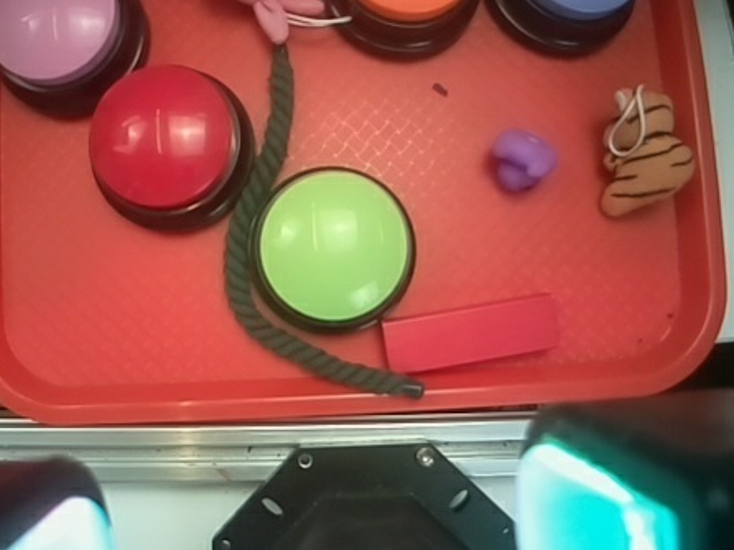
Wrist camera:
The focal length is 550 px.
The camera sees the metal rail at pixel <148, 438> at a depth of 273 millimeters.
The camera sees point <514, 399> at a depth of 285 millimeters.
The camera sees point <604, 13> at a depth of 290 millimeters.
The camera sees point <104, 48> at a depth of 263 millimeters.
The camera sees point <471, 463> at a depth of 283 millimeters.
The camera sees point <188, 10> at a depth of 298 millimeters.
